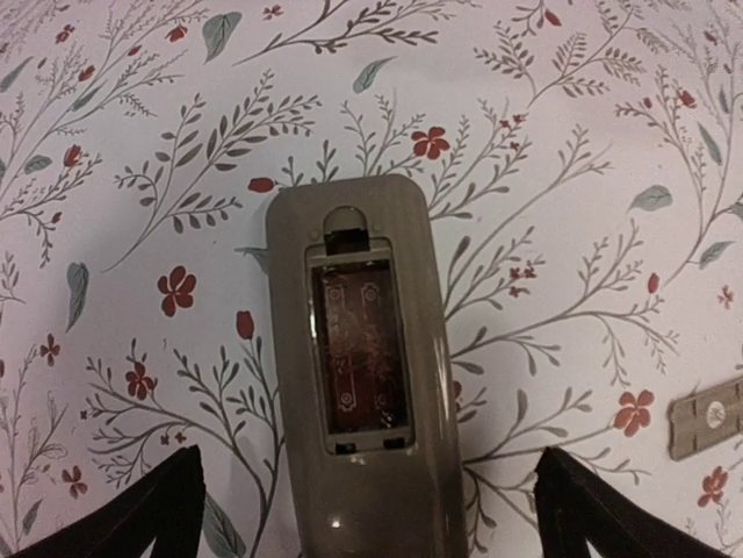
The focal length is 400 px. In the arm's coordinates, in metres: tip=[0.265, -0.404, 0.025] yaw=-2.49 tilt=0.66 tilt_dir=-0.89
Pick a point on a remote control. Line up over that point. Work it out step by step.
Remote control: at (362, 349)
Spot straight below the gripper: (369, 474)
Error right in the image: about -0.002 m
Error up in the image: about 0.033 m
Image right, in the arm's axes = (cos(yaw), sin(yaw)) = (cos(-2.49), sin(-2.49)) = (-0.795, -0.606)
Image up, in the arm's axes = (-sin(yaw), cos(yaw)) = (0.606, -0.795)
Move = error right * image right + error up * image up = -0.002 * (-0.795, -0.606) + 0.033 * (0.606, -0.795) = (0.022, -0.025) m
Target = tip + move = (0.265, -0.404) + (0.022, -0.025) = (0.287, -0.429) m
Distance to move = sqrt(0.022^2 + (-0.025)^2) = 0.033 m
Lined up already (within 0.02 m)? 0.033 >= 0.02, so no
